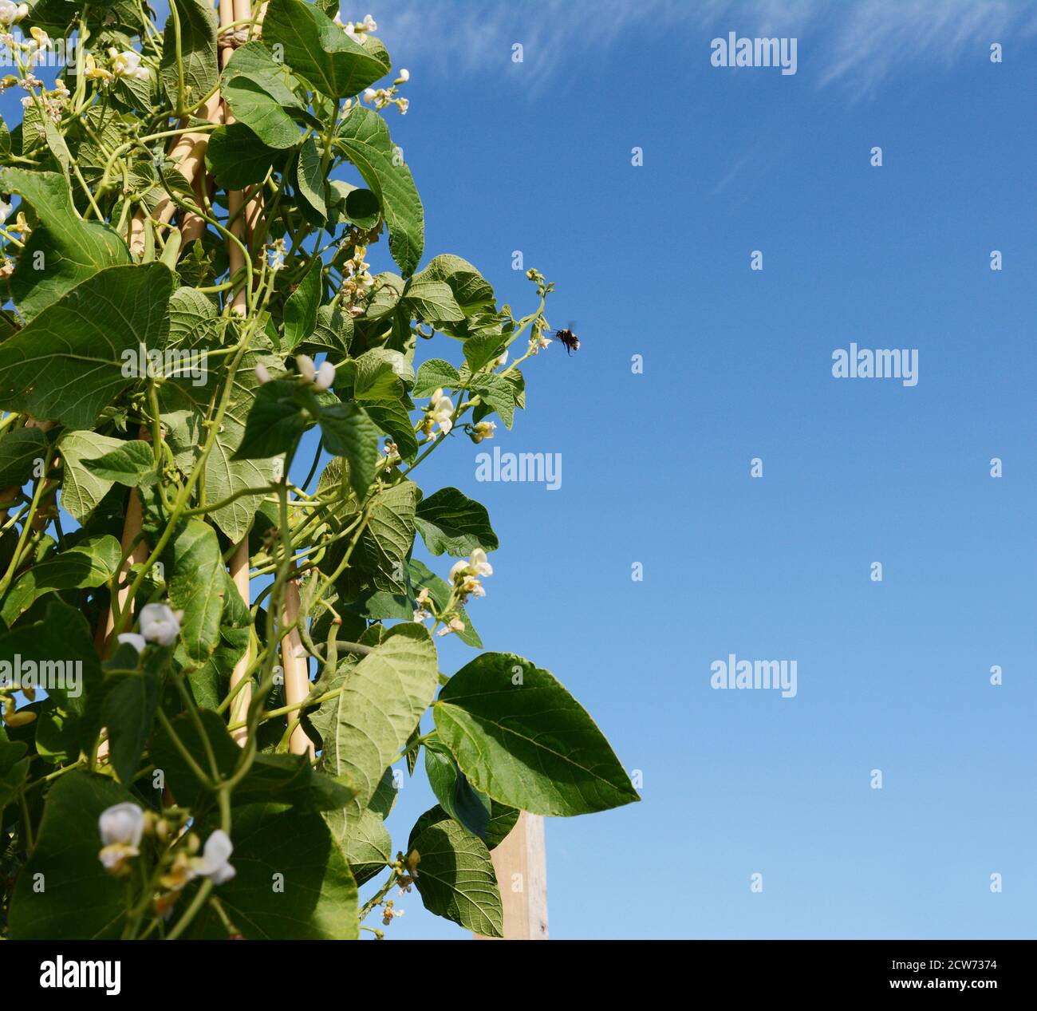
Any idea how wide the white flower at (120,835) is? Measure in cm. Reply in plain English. I'd estimate 1.8 cm.
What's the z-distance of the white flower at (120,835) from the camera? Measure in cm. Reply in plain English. 61.4 cm.
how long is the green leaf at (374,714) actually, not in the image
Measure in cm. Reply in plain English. I make the green leaf at (374,714) about 12.0 cm.
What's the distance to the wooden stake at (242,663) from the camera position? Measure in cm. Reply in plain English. That's 85.3 cm.
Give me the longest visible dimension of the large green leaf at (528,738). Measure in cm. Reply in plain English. Around 11.7 cm, longest side.
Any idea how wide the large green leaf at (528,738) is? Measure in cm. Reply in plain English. It's about 7.2 cm across.
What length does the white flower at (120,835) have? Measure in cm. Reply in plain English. 3.0 cm.
